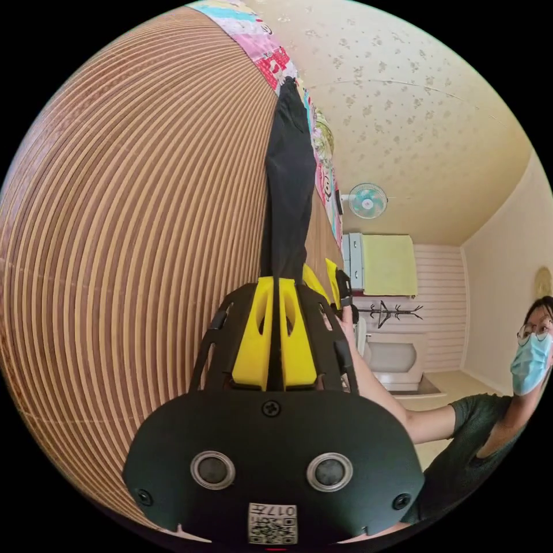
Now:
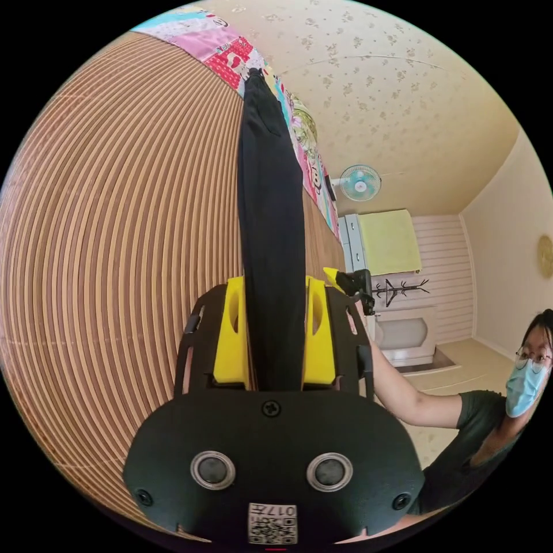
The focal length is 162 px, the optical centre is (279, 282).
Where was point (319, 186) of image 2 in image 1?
[329, 194]
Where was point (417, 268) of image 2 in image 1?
[413, 294]
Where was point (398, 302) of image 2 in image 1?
[390, 325]
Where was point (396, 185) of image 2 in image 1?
[401, 210]
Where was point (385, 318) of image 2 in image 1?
[375, 339]
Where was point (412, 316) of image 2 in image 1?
[402, 341]
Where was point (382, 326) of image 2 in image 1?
[371, 347]
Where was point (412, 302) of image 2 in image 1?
[404, 326]
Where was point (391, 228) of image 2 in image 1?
[392, 252]
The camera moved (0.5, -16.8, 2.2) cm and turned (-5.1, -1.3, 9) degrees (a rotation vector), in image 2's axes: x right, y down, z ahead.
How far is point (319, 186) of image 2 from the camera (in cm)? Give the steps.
Same point in image 1: (329, 194)
Lens distortion: too large to triangulate
Depth ~ 110.3 cm
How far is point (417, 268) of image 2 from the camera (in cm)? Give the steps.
Same point in image 1: (413, 294)
Lens distortion: too large to triangulate
Depth ~ 267.8 cm
